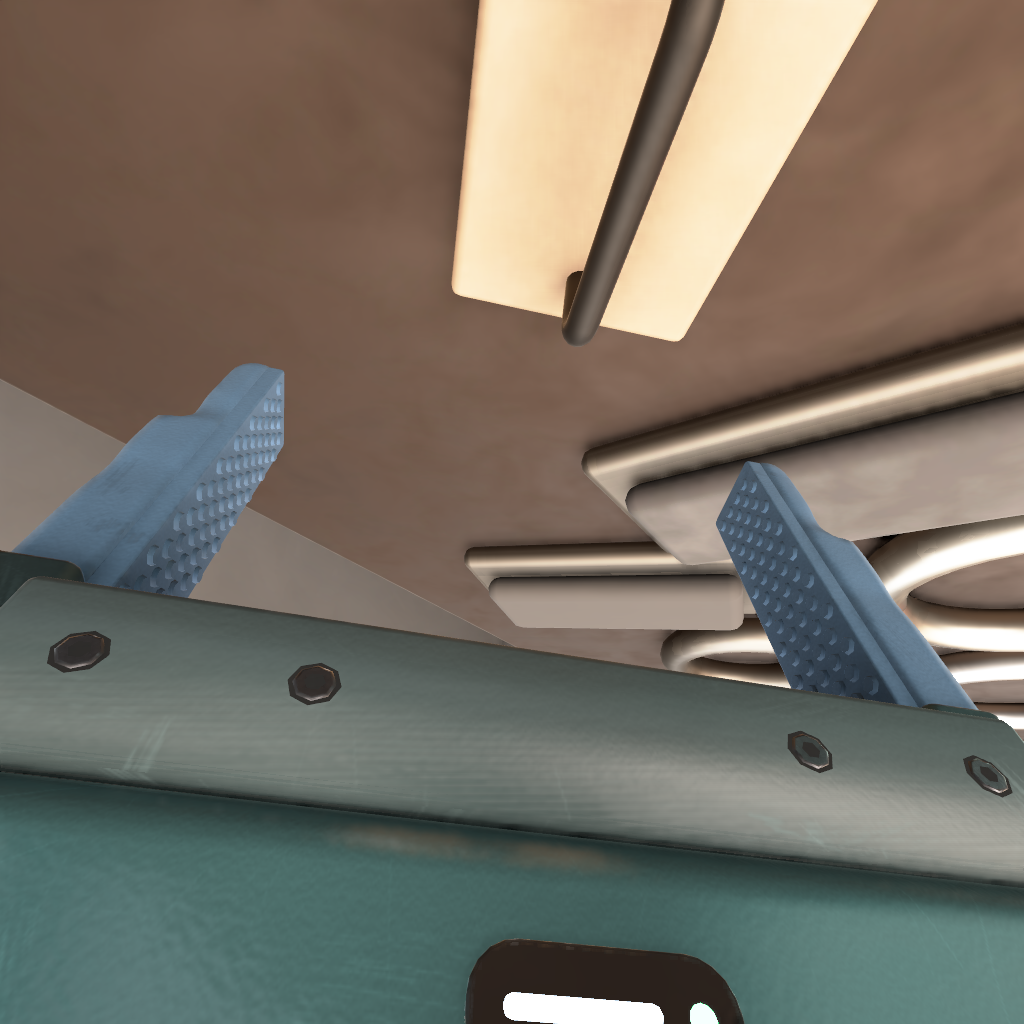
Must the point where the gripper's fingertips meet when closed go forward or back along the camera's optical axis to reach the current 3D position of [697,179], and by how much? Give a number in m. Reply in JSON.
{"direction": "forward", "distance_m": 0.028}

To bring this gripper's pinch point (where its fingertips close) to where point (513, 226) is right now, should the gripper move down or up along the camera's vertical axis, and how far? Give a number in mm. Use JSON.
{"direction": "up", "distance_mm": 77}

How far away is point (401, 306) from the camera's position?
27.5 cm

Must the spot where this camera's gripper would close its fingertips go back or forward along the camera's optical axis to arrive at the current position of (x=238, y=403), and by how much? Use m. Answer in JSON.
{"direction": "back", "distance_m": 0.029}

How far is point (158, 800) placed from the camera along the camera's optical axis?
0.155 feet

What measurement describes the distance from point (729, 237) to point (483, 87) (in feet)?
0.28

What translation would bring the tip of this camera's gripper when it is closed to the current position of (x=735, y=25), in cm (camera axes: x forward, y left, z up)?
(-0.6, -5.1, 10.0)

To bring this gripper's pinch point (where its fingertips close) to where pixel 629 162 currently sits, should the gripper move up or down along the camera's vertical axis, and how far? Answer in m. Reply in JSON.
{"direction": "up", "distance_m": 0.066}

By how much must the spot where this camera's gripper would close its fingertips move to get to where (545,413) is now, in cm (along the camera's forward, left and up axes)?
(17.7, -1.7, 3.7)

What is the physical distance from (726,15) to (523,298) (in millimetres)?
101

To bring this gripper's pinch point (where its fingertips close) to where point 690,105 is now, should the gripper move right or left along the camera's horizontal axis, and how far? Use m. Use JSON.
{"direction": "right", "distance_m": 0.046}

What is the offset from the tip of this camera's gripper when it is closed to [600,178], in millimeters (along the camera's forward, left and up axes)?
(31, -25, 83)

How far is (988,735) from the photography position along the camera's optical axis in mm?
72

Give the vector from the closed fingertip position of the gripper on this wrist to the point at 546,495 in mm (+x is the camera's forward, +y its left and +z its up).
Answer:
(252, -21, -4)

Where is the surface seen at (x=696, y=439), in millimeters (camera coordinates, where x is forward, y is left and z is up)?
(308, -91, 36)

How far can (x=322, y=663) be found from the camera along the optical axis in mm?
60

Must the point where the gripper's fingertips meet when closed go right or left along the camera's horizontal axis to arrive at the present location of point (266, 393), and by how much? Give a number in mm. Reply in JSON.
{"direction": "left", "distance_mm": 52}

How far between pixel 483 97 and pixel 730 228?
0.08 metres

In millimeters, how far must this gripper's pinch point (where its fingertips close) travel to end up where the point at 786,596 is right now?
68

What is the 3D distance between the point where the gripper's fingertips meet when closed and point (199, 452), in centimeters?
7.1
